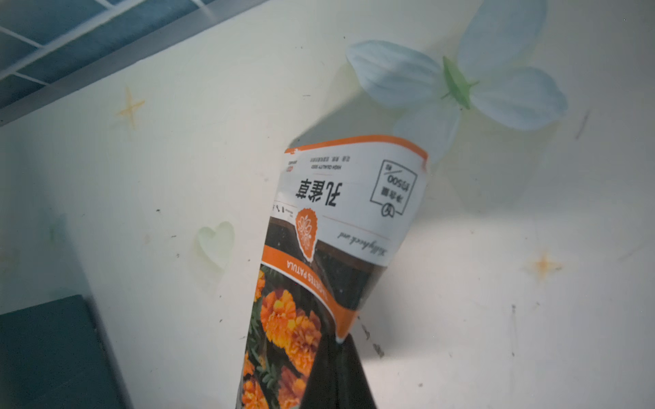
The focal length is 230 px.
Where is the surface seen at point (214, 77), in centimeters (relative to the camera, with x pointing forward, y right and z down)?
(17.8, -9.0, -9.7)

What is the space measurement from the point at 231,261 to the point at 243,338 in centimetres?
5.5

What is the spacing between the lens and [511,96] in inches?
5.02

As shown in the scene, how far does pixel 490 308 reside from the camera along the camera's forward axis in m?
0.131

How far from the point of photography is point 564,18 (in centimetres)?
12.1

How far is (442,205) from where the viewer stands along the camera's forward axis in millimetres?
137

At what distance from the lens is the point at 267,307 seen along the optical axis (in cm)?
12.6

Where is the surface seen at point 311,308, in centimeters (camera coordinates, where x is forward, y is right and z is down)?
(9.5, -0.8, 3.7)

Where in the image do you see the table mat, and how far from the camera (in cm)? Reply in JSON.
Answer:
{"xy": [142, 178], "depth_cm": 19.7}

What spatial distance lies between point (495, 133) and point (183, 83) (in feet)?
0.739

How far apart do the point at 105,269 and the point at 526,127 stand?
1.107 feet

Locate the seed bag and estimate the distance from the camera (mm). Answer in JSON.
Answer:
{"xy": [319, 270], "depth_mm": 94}

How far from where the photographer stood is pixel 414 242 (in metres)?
0.141

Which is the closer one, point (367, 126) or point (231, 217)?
point (367, 126)

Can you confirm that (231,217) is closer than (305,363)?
No

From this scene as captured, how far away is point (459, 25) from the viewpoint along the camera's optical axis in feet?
0.439

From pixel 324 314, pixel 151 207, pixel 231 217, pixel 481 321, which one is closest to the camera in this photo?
pixel 324 314

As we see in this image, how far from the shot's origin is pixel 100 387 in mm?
193

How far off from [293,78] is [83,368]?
0.274 m
